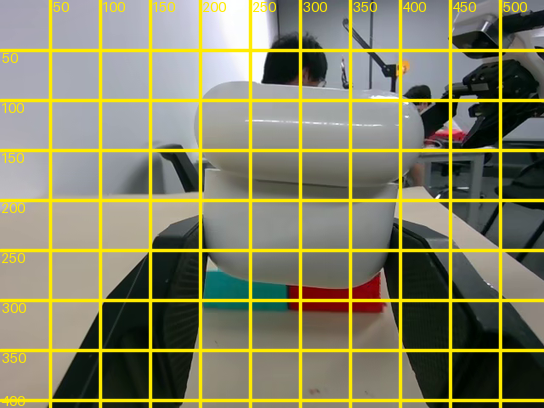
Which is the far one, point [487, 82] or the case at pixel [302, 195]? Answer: point [487, 82]
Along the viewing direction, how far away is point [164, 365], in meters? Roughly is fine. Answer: 0.06
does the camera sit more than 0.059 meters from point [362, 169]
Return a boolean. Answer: true
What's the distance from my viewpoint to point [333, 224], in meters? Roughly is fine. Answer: 0.08
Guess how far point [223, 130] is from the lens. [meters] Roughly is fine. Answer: 0.08
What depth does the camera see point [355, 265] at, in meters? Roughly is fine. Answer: 0.08
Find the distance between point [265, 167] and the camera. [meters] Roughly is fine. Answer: 0.08
